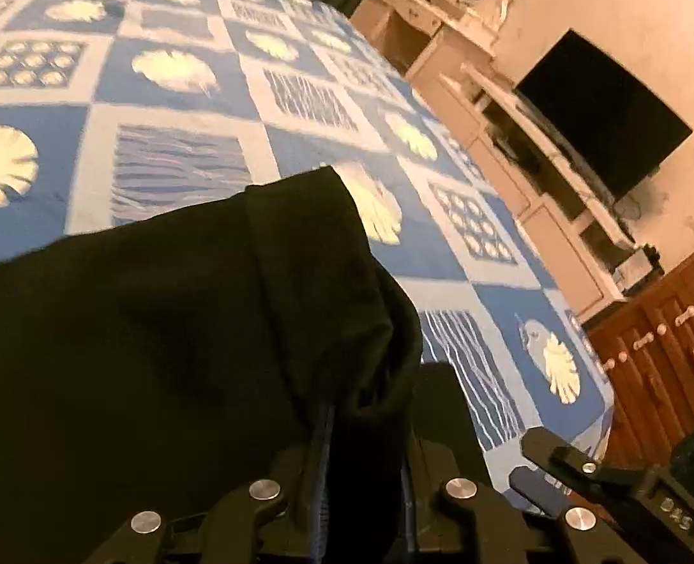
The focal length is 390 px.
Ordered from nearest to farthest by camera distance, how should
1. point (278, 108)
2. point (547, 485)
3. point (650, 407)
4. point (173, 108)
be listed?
point (547, 485) → point (173, 108) → point (278, 108) → point (650, 407)

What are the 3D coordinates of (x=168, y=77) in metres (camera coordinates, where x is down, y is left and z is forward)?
(-0.287, 0.247, 0.450)

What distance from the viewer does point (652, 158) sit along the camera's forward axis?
46.82 inches

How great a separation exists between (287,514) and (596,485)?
0.148 metres

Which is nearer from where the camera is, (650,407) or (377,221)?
(377,221)

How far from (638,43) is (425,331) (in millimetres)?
2134

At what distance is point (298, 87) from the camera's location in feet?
2.008

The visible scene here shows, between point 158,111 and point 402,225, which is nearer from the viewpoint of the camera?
point 158,111

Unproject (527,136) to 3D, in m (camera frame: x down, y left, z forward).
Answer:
(-0.720, -0.853, 1.660)

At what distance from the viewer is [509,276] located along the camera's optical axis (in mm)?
577

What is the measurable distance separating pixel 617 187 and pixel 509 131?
2.119 ft

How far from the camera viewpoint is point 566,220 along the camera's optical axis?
1.431 metres

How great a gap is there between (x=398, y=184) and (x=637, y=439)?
1.303 meters

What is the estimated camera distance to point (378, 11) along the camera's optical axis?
234.9 centimetres

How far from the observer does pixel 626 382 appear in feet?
3.724

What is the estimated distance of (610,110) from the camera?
133.7 cm

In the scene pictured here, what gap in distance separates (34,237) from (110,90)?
254 mm

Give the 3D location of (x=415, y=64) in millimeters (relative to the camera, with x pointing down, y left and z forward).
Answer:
(-1308, -395, 2069)

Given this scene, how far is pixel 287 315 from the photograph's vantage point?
0.144 meters

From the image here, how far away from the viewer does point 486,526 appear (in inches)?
2.29

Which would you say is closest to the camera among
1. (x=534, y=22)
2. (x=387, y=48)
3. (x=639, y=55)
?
(x=639, y=55)

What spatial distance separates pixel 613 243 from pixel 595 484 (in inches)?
59.02

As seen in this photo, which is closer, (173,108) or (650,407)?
(173,108)
